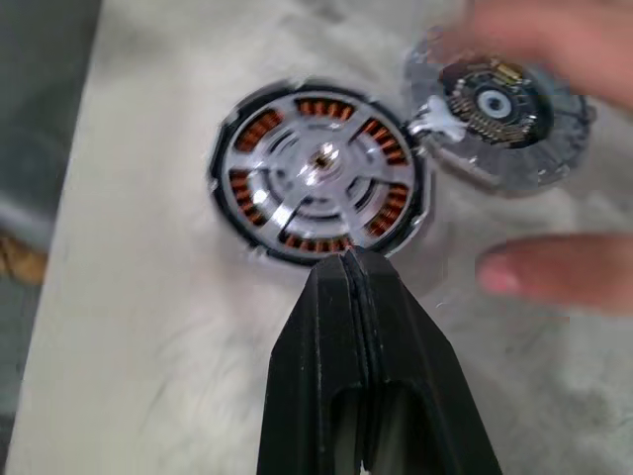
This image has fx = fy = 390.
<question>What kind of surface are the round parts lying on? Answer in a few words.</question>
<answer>A pale, smudged flat surface</answer>
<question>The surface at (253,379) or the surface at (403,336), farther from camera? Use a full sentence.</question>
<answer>Comparing the surface at (403,336) and the surface at (253,379), the more distant object is the surface at (253,379).</answer>
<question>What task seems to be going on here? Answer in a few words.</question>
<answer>Handling parts of a disassembled motor</answer>
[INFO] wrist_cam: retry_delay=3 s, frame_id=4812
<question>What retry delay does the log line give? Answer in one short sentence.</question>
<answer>The retry delay is 3 s.</answer>
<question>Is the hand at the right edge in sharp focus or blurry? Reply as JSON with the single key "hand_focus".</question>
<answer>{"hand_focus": "blurry"}</answer>
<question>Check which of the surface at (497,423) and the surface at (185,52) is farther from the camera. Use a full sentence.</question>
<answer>Depth comparison of the surface at (497,423) and the surface at (185,52): the farther is the surface at (185,52).</answer>
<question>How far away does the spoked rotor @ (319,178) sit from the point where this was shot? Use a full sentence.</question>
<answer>From the viewpoint of this photo, the spoked rotor @ (319,178) is 17.0 cm away.</answer>
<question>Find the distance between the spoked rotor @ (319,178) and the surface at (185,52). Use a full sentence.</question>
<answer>A straight line from the spoked rotor @ (319,178) to the surface at (185,52) would be 12.9 cm long.</answer>
